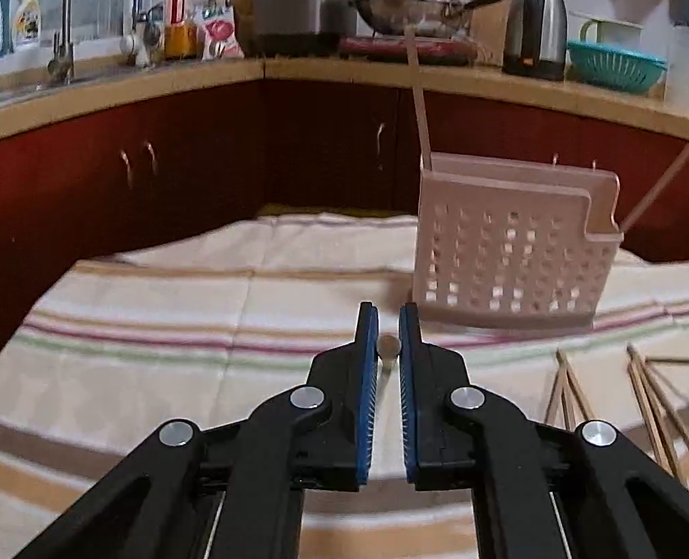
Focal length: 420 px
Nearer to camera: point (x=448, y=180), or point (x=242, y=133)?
point (x=448, y=180)

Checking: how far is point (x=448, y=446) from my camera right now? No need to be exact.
3 inches

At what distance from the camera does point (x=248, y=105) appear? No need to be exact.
36 inches

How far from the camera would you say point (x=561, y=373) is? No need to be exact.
12 inches

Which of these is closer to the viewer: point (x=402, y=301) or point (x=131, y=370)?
point (x=131, y=370)

